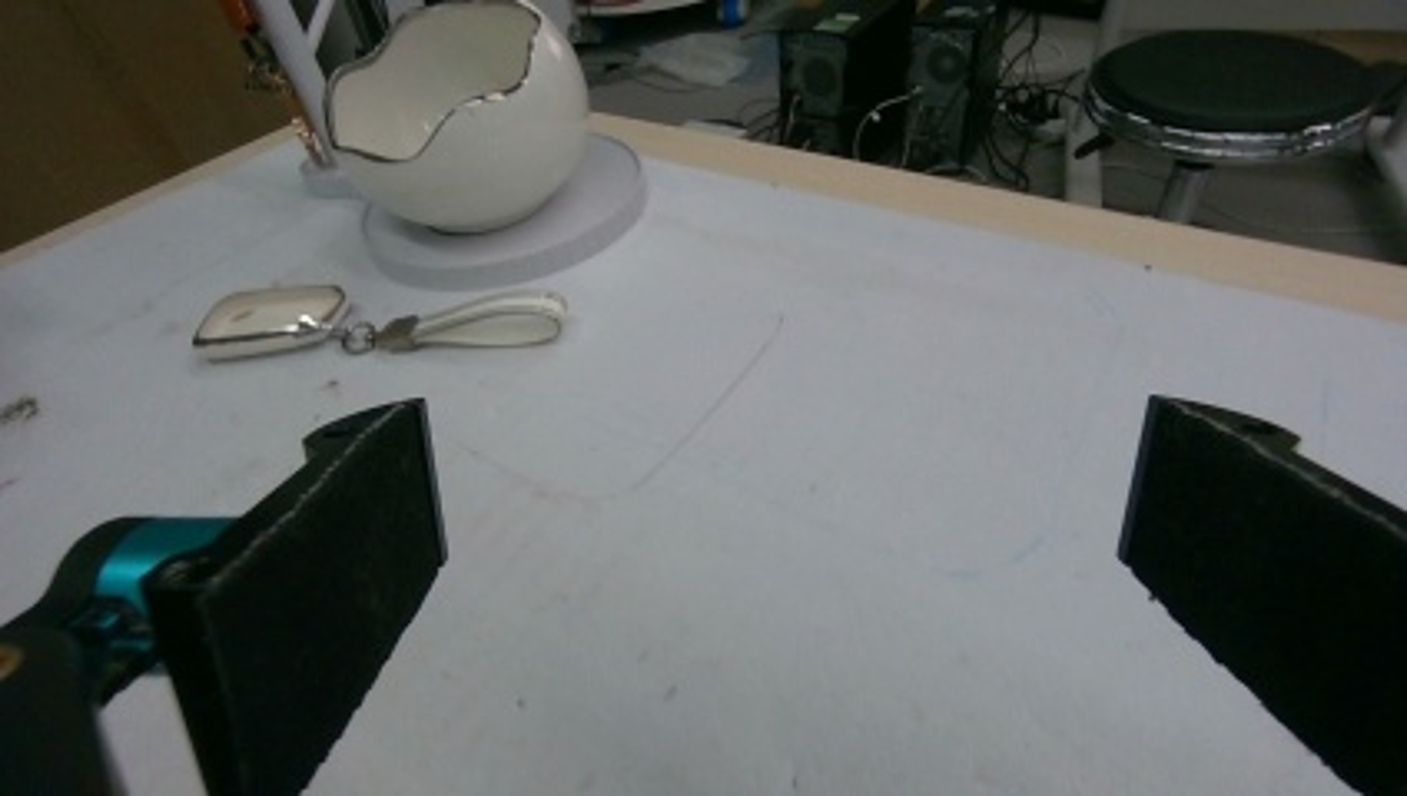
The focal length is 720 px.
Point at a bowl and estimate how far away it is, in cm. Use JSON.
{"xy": [486, 107], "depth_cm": 32.9}
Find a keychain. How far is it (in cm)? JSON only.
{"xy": [260, 323], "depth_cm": 35.1}
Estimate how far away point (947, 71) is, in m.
1.562
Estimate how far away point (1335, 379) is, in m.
0.270
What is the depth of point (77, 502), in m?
0.293
